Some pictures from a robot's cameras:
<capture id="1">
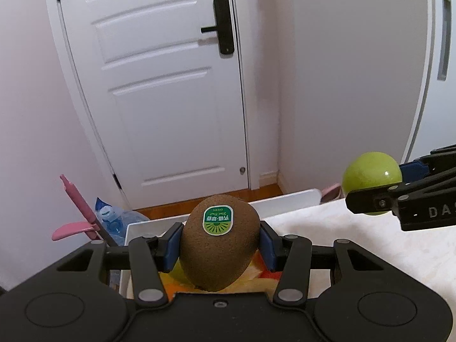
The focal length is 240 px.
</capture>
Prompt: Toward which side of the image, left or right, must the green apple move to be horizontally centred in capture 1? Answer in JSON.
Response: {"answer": "left"}

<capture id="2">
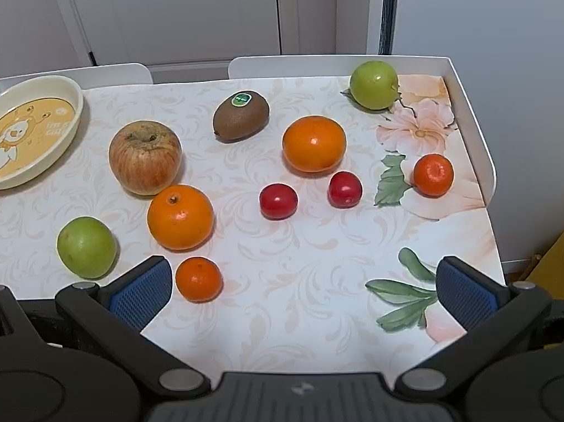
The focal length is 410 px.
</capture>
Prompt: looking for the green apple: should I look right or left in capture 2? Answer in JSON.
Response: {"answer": "left"}

